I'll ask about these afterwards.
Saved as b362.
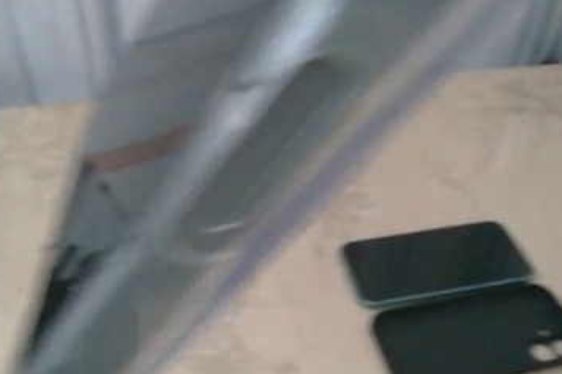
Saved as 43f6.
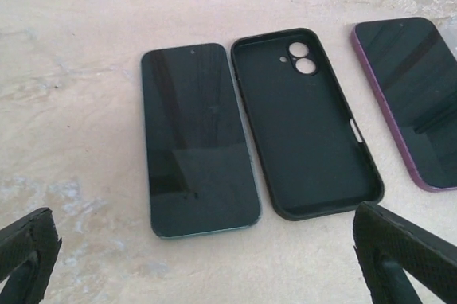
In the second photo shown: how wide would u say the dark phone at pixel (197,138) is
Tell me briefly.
Probably around 2.7 in.

